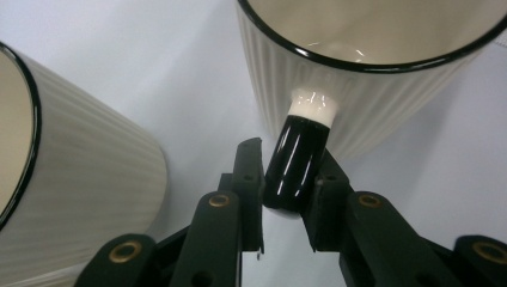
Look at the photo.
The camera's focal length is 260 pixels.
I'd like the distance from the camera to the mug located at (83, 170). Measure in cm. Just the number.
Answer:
9.1
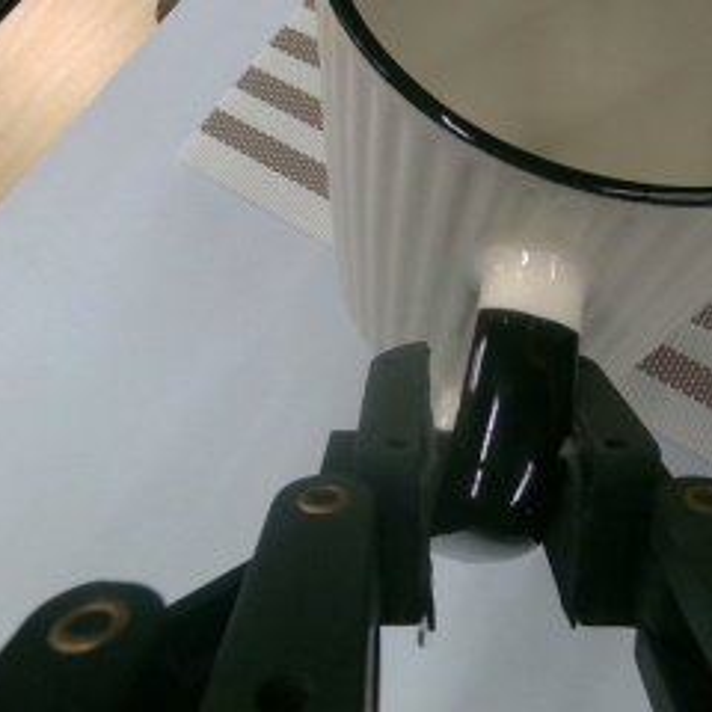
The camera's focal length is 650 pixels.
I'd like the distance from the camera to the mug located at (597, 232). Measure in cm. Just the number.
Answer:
6.7
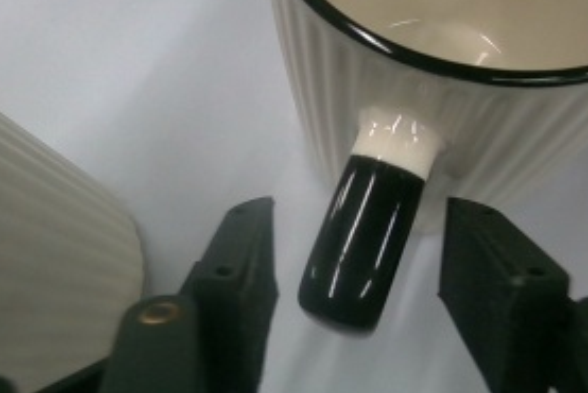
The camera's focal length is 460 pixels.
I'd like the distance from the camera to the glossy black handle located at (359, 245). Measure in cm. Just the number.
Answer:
7.6
